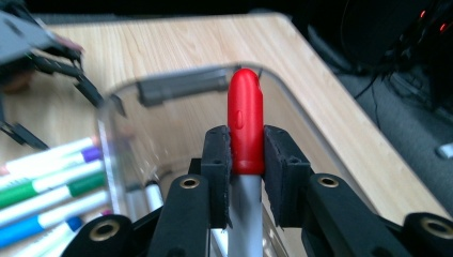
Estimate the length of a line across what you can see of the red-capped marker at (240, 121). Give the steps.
Actual size ≈ 1.8 cm
Opposite edges: (228, 122), (263, 121)
Apparent size = √((263 − 228)² + (122 − 121)²) = 35 px
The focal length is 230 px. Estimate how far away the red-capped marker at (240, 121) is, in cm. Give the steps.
Distance from the camera = focal length × actual size ÷ apparent size = 230 × 1.8 ÷ 35 = 11.8 cm
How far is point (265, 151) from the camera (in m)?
0.10
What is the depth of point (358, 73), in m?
1.57
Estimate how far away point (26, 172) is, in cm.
24.1
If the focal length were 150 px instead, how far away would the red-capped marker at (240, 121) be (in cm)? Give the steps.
Distance from the camera = focal length × actual size ÷ apparent size = 150 × 1.8 ÷ 35 = 7.7 cm
